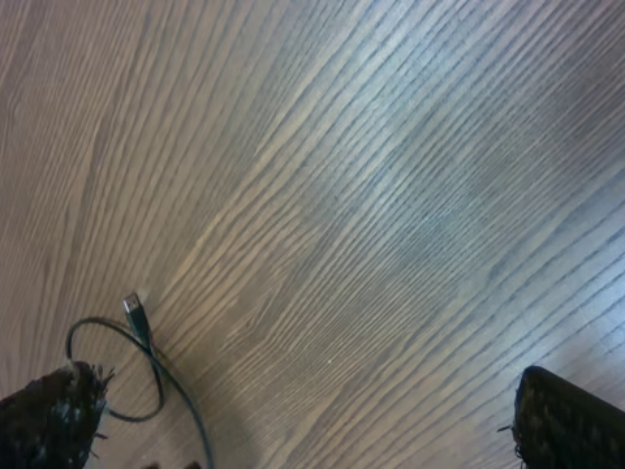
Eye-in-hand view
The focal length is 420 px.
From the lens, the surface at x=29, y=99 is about 355 mm away.
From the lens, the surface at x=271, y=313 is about 337 mm away.
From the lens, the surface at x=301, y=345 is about 337 mm away.
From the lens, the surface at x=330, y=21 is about 248 mm away.
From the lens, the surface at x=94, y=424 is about 90 mm away.
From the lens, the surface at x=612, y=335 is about 249 mm away.
